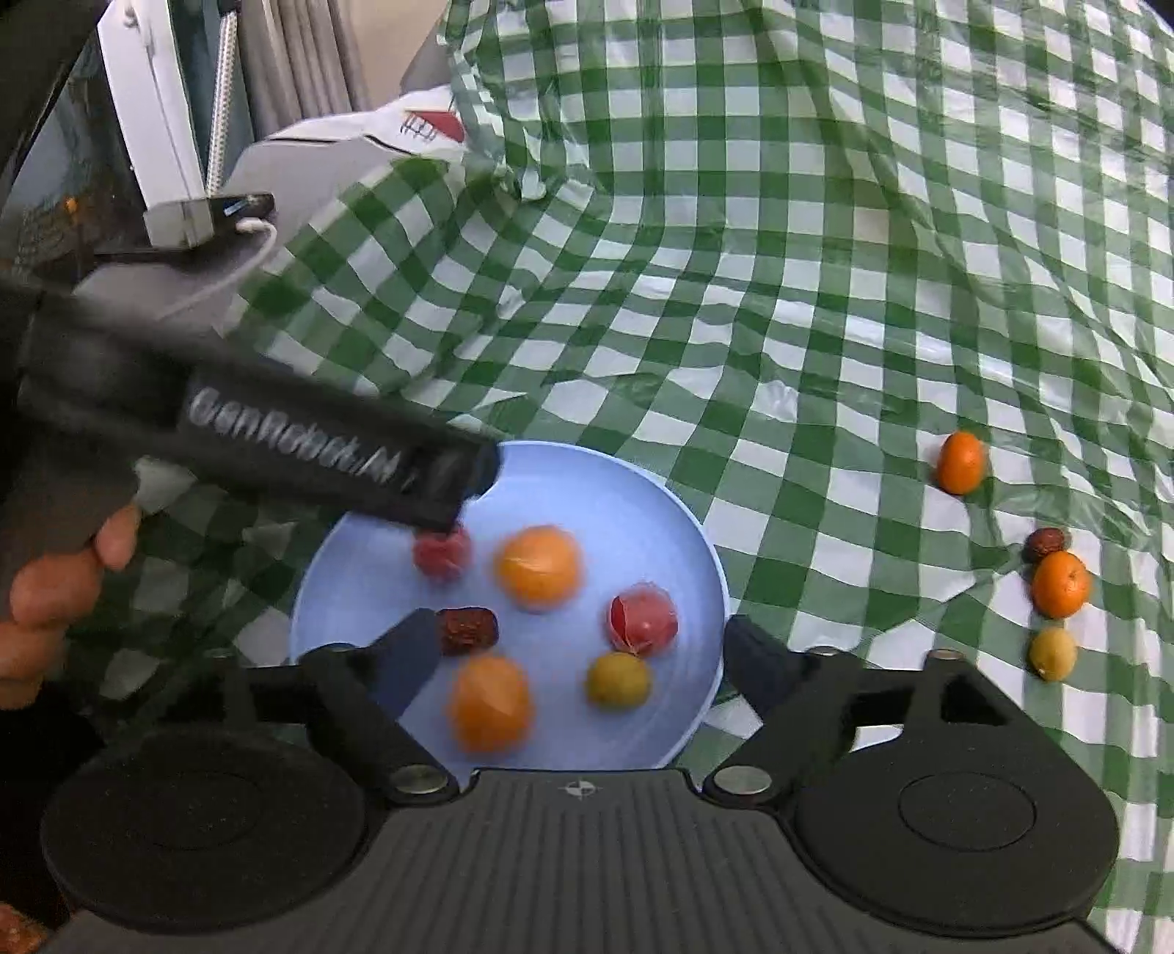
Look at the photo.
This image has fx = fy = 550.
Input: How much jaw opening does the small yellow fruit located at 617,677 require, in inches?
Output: 1.0in or so.
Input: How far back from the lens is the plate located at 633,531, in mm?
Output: Maybe 274mm.
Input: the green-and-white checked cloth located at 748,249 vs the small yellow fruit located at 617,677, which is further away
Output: It would be the green-and-white checked cloth.
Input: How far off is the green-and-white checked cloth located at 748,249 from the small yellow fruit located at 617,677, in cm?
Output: I'd say 41.2cm.
